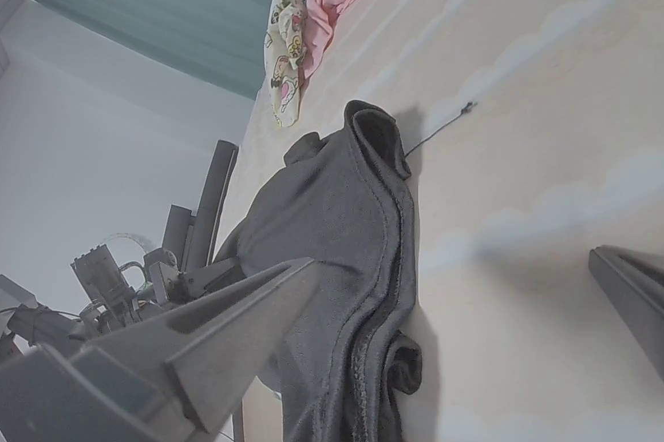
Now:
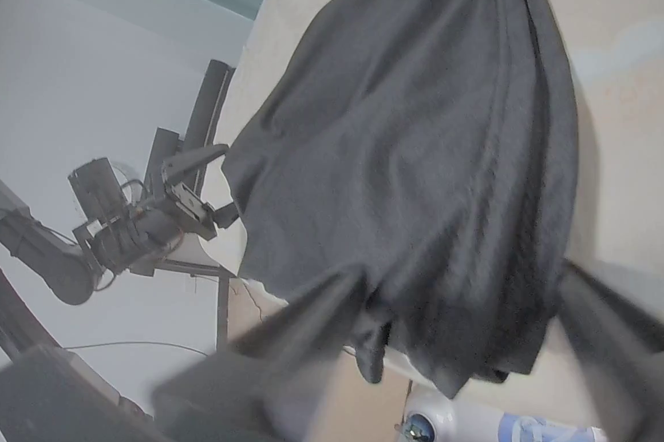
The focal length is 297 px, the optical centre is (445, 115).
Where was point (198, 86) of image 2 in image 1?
[208, 164]
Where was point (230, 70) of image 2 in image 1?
[235, 152]
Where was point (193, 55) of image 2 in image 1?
[201, 136]
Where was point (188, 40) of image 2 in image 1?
[196, 123]
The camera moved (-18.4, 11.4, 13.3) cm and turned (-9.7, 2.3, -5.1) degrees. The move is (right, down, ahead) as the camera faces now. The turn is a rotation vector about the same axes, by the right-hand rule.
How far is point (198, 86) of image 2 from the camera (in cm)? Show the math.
Match in image 1: (208, 164)
Lens distortion: too large to triangulate
Estimated depth ≈ 182.4 cm
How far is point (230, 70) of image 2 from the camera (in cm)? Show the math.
Match in image 1: (235, 152)
Lens distortion: too large to triangulate
Estimated depth ≈ 199.4 cm
